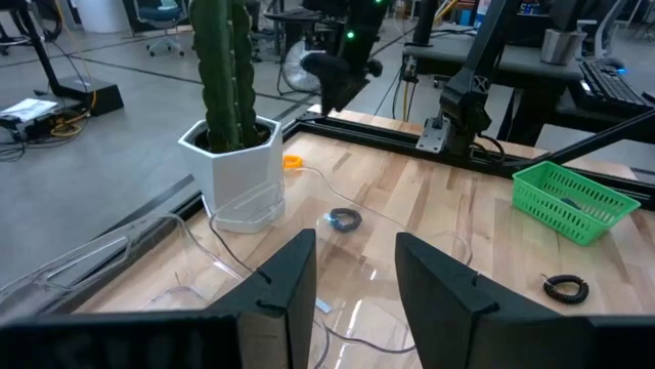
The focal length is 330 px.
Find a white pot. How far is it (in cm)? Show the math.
Location: (237, 175)
Edge pixels: (194, 178), (281, 173)
Span in pixels = sqrt((281 - 194)**2 + (178 - 173)**2) = 87 px
True span ~ 12.3 cm
Distance = focal length * true span / span in pixels = 330 * 12.3 / 87 = 46.7 cm
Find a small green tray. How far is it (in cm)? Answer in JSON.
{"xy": [571, 193], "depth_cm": 58.4}
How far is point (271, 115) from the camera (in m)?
3.06
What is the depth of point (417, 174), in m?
0.66
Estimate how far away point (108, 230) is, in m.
1.75
